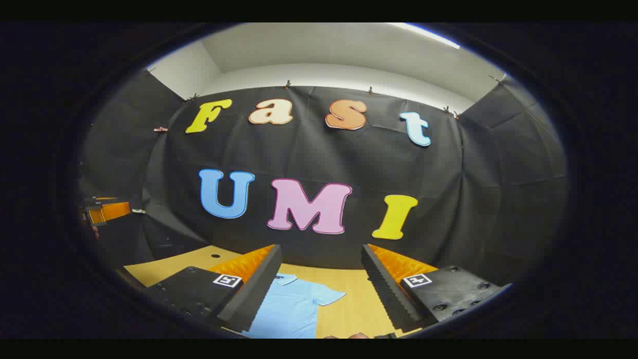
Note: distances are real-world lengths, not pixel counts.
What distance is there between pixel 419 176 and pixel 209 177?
3.489ft

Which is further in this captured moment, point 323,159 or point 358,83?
point 358,83

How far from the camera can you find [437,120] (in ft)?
2.420

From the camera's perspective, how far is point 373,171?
0.743 m

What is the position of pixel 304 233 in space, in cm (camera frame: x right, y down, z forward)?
(-7.1, 29.8, 76.0)

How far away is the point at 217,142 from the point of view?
738mm

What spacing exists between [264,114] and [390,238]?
3.234ft

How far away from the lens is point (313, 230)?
2.483ft

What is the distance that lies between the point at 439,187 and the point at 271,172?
34.65 inches

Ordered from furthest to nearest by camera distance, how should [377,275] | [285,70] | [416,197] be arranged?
[285,70] > [416,197] > [377,275]

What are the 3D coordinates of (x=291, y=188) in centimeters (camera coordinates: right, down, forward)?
(-12.9, 4.7, 76.7)

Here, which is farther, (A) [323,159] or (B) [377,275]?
(A) [323,159]

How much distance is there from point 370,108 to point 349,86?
482 mm

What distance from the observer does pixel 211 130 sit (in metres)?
0.723

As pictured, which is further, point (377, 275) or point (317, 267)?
point (317, 267)

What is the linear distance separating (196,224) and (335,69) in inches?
62.02

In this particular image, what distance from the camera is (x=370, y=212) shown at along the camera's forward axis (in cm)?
73.9

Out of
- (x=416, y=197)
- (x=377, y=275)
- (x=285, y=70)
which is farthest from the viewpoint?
(x=285, y=70)

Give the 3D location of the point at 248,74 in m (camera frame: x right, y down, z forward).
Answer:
(-0.502, -0.851, 0.872)

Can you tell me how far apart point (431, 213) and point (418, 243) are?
0.191m

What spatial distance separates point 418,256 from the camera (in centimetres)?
69.9

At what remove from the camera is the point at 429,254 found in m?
0.693

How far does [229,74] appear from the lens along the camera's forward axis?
2.662ft
